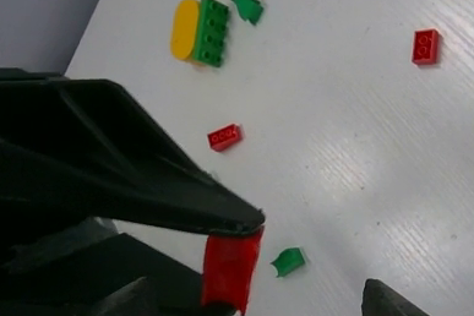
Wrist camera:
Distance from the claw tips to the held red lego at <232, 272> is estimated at 0.5 inches.
